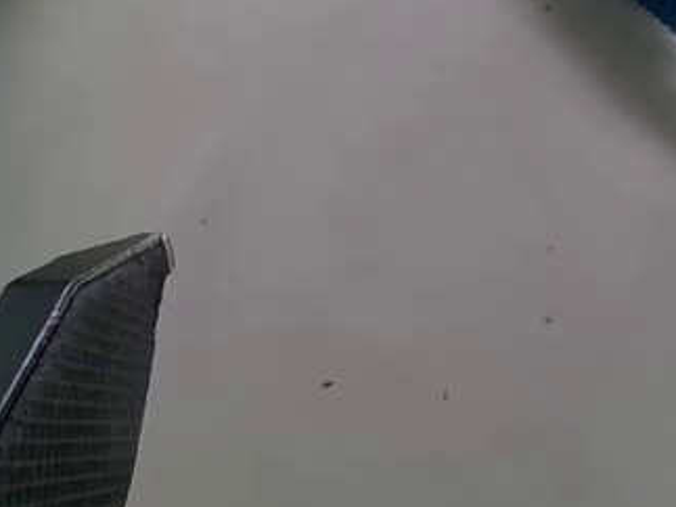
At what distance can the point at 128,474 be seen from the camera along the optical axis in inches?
3.46

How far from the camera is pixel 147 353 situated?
0.097 meters

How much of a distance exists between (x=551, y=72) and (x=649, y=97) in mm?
20

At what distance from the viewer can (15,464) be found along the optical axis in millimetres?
63

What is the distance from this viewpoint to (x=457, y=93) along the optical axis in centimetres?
16.4

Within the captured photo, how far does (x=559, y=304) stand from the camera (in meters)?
0.146

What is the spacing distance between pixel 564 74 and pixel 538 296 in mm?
47

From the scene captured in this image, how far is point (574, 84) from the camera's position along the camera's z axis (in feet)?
0.533

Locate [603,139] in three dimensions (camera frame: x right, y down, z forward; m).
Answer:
(0.051, -0.022, 0.158)

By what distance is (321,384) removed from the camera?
0.463 feet

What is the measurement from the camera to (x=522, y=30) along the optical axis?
0.549 ft

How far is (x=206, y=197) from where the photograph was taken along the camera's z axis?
159 millimetres

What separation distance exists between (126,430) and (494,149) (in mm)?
98

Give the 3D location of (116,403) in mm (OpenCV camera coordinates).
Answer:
(-22, 15, 84)

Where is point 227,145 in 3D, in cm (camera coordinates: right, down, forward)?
(-2.2, -2.1, 16.3)

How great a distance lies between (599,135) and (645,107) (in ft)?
0.036
